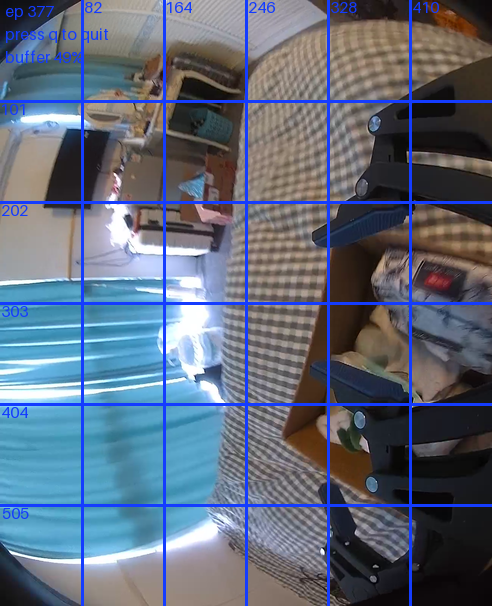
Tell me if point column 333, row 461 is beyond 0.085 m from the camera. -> yes
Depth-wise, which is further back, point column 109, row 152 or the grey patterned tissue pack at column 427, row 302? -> point column 109, row 152
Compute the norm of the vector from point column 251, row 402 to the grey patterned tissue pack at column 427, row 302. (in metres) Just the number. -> 0.36
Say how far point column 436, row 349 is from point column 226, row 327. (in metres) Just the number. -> 0.36
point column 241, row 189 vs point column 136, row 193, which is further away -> point column 136, row 193
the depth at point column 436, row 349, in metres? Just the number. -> 0.14
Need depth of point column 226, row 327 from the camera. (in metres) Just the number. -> 0.45
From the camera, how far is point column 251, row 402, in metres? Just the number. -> 0.41
